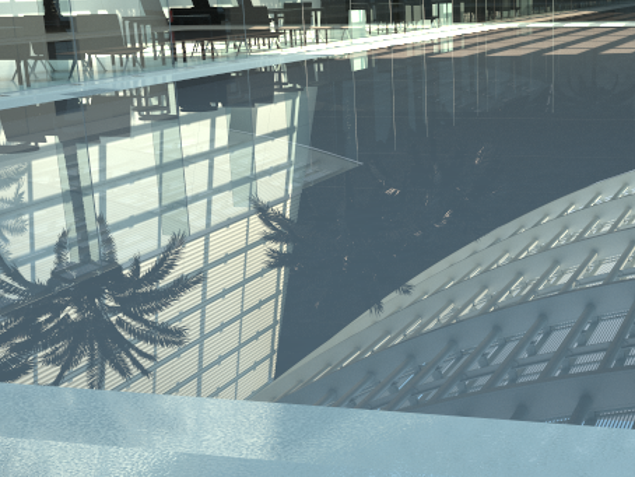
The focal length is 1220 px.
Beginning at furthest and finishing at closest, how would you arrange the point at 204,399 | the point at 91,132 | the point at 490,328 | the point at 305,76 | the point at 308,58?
the point at 308,58, the point at 305,76, the point at 91,132, the point at 490,328, the point at 204,399

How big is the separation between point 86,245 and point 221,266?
101 cm

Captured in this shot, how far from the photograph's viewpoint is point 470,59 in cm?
2236

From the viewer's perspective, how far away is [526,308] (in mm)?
5059

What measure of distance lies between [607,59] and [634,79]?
4.54m

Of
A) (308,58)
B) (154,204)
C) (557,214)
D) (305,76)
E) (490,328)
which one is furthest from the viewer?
(308,58)

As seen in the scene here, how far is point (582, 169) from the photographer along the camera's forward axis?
348 inches

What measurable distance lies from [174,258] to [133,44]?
547 inches

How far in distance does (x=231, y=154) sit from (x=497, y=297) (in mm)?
5354

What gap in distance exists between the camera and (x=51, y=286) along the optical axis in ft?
19.2

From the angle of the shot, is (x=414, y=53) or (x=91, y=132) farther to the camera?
(x=414, y=53)

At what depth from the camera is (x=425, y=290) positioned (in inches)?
215

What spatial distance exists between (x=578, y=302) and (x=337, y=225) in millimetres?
2209

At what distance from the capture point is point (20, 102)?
15.7 metres

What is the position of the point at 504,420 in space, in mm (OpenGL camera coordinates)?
(575, -557, -3718)

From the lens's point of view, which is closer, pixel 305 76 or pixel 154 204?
pixel 154 204

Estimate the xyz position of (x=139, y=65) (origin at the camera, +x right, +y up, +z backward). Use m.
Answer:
(-2.70, 2.60, -19.92)

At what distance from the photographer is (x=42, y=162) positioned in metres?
10.2

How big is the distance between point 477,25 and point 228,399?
3539cm

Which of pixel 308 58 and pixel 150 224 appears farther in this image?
pixel 308 58

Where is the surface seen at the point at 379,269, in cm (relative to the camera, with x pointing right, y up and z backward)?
(30, -15, -591)

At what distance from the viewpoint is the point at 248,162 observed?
9798 millimetres

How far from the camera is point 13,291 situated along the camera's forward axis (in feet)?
18.9
